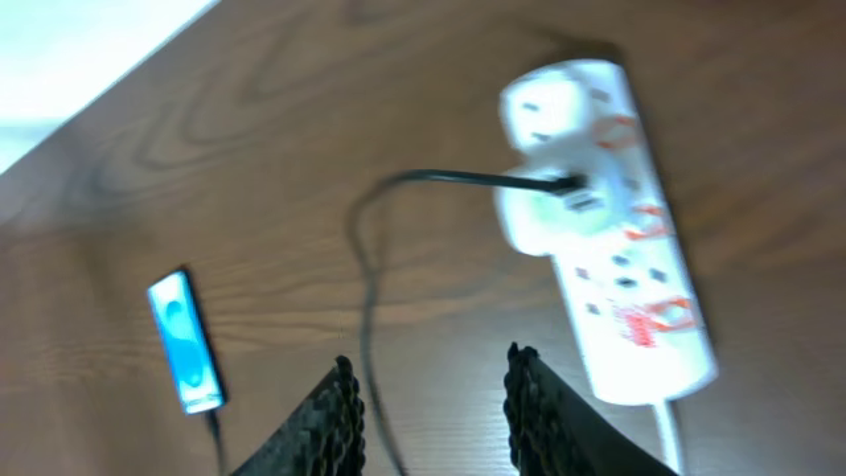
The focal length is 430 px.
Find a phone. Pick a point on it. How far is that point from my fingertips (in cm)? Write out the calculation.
Where the fingertips would meet: pixel (418, 393), depth ≈ 9.5 cm
Phone: pixel (175, 306), depth ≈ 48.2 cm
Forward = object depth - fingertip depth = 48.2 - 9.5 = 38.7 cm
Right of the fingertips ≈ -27.6 cm
Down from the fingertips ≈ 4.4 cm
Distance = √(forward² + right² + down²) = √(38.7² + (-27.6)² + 4.4²) = 47.7 cm
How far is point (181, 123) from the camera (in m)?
0.464
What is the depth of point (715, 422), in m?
0.255
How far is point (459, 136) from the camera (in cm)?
31.7
